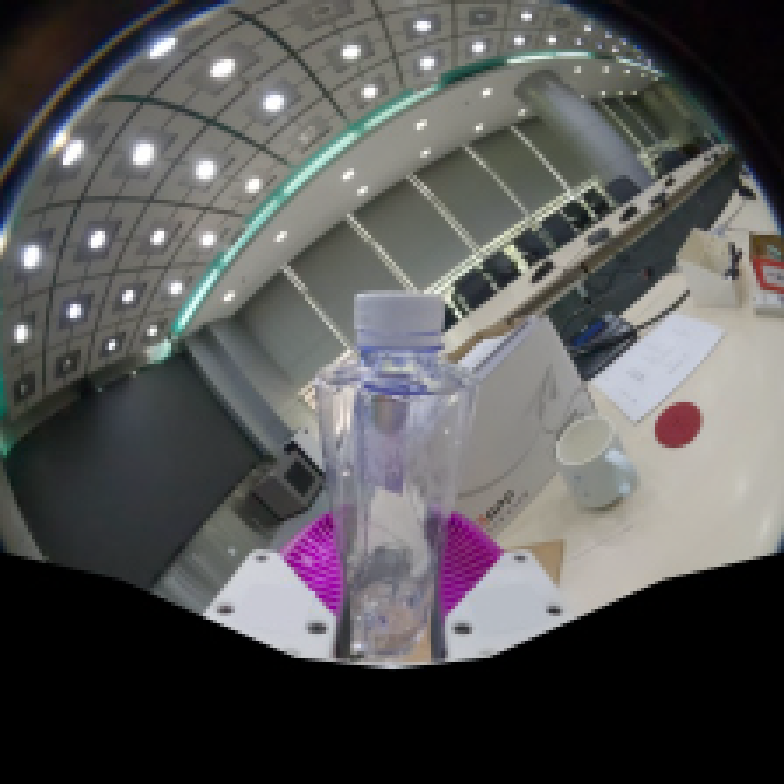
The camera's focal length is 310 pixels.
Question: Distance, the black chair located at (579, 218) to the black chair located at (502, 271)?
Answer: 2147 mm.

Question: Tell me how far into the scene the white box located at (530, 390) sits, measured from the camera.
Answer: 406 mm.

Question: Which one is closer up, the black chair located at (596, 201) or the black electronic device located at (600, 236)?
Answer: The black electronic device.

